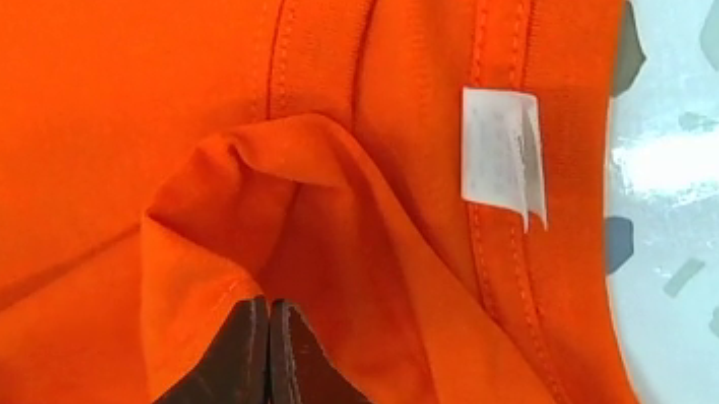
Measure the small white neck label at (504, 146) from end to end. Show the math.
Actual size ≈ 2.6 cm
Edges: (504, 90), (504, 208)
Size in pixels = 208 - 90 = 118 px
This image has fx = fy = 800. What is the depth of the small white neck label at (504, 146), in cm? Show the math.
Distance = focal length × actual size / size in pixels = 800 × 2.6 / 118 = 17.6 cm
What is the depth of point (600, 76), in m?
0.169
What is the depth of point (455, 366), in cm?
18.8
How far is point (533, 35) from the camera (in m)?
0.170
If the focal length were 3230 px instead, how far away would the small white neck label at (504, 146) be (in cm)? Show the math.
Distance = focal length × actual size / size in pixels = 3230 × 2.6 / 118 = 71.2 cm
